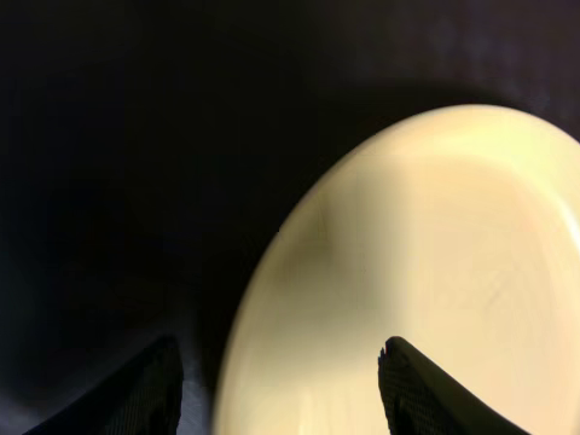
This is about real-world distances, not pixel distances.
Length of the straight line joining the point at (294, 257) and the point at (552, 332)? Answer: 12.4 centimetres.
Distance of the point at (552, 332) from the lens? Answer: 16.5 centimetres.
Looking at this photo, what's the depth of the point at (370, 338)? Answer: 12.9 centimetres.
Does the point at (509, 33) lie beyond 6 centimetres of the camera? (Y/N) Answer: Y.
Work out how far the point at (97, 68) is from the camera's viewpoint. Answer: 10.1 centimetres.
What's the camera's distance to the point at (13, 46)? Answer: 9.4 centimetres.
